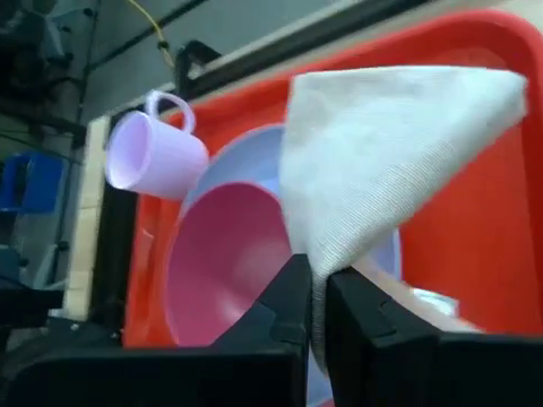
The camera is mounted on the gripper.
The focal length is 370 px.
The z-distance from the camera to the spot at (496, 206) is 257 mm.
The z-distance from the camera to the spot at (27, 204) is 2863 mm.
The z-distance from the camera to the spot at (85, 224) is 643 mm.
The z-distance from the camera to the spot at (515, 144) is 257 mm.
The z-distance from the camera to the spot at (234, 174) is 403 mm.
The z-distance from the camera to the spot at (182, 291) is 332 mm.
